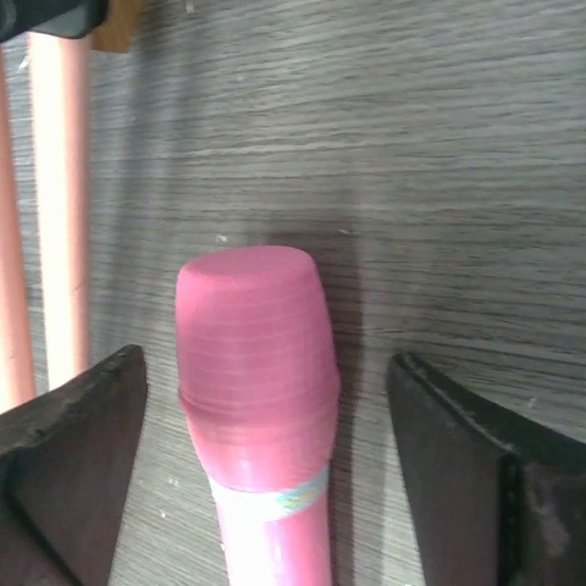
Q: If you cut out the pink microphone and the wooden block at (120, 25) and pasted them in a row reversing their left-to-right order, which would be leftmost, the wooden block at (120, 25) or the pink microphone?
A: the pink microphone
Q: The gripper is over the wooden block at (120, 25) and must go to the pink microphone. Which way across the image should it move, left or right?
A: right
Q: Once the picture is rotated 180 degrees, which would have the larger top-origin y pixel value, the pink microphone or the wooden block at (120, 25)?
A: the wooden block
